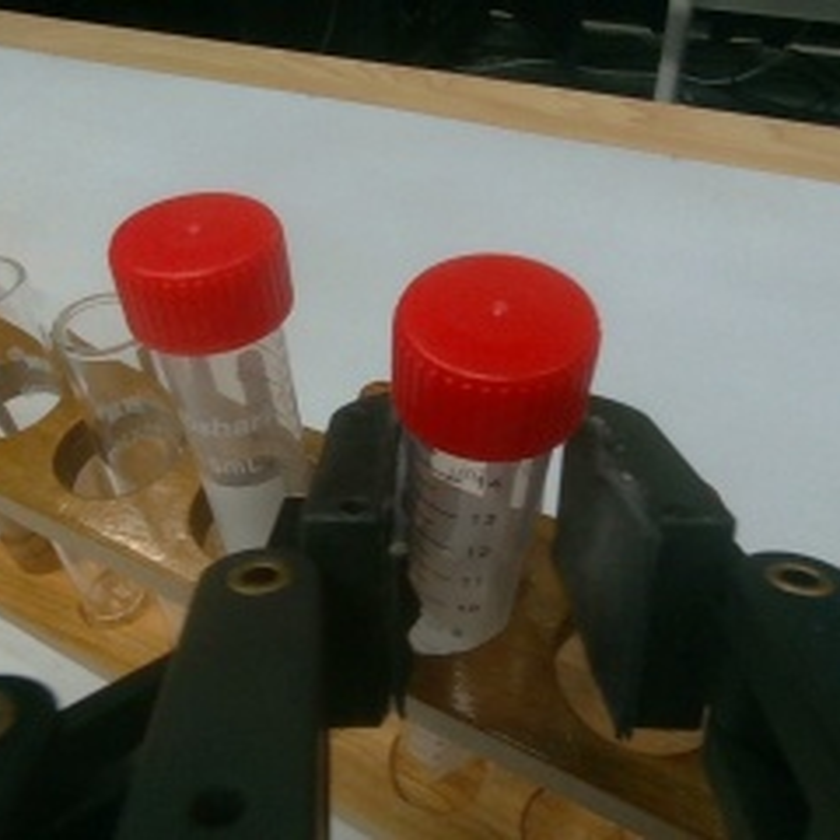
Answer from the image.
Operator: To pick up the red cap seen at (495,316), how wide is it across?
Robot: 1.8 centimeters
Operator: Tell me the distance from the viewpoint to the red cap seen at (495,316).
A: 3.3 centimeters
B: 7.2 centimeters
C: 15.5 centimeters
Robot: B
